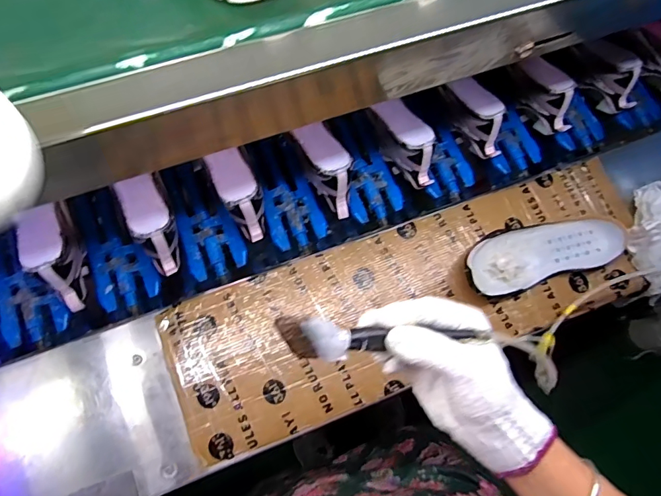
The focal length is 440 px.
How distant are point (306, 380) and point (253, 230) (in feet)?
0.760

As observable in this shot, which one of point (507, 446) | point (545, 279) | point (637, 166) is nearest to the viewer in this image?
point (507, 446)

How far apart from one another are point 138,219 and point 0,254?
23.5 centimetres

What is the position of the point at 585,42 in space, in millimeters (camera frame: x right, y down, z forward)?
(452, -363, 794)

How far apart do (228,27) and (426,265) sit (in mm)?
467

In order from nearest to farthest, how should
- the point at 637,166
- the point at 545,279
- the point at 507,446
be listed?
1. the point at 507,446
2. the point at 545,279
3. the point at 637,166

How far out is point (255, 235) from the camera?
0.669 m

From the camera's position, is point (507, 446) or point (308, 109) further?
point (308, 109)

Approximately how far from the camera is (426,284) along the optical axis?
2.243 ft

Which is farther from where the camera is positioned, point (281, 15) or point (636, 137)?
point (636, 137)

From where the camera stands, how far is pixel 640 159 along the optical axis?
2.697 ft

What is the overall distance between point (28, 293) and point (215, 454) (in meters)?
0.362

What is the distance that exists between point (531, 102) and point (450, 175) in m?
0.189

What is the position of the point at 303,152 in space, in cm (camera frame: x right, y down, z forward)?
(-4.2, -14.8, 68.5)

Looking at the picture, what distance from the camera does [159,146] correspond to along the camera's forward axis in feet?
2.198

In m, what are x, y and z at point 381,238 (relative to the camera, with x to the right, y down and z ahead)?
(0.080, -0.015, 0.698)

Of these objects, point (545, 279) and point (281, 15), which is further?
point (545, 279)

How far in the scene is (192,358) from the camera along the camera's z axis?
61.3cm

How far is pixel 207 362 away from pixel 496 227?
1.614ft

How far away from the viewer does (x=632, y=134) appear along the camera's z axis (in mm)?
852

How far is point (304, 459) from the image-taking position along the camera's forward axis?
120.6 cm

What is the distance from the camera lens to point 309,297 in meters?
0.655

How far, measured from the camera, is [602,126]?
0.835m
